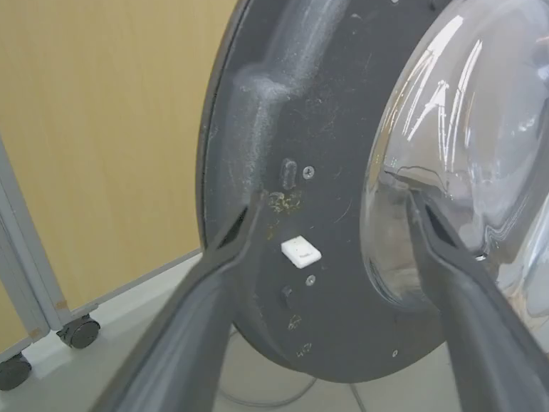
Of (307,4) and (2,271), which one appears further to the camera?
(2,271)

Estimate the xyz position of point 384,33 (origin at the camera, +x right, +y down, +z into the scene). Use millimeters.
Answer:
(59, -94, 176)

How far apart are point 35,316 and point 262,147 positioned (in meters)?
0.713

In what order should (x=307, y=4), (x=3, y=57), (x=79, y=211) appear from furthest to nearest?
(x=79, y=211), (x=3, y=57), (x=307, y=4)

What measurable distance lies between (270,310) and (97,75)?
0.544m

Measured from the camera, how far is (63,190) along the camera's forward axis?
647mm

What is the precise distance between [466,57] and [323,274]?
0.162 meters

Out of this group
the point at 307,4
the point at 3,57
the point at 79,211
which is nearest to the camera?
the point at 307,4

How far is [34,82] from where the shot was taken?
548mm

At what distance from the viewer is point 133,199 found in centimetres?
74.2

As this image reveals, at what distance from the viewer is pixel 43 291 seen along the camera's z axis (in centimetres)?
69.6

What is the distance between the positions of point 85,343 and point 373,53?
826 millimetres

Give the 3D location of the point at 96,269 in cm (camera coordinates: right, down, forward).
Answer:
(-34.0, 12.2, 75.4)

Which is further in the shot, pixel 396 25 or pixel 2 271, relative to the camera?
pixel 2 271

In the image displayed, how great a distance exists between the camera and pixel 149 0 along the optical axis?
1.937 feet

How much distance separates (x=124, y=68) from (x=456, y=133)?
587 millimetres

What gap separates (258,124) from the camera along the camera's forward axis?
0.169 metres

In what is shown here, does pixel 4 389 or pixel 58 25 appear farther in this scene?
pixel 4 389

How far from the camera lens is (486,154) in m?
0.202

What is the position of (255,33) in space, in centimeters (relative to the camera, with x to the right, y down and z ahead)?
(-0.9, -8.4, 16.8)

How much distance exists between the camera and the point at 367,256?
239 millimetres

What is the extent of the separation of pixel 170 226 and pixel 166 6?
443mm

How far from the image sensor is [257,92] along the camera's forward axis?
0.167 meters
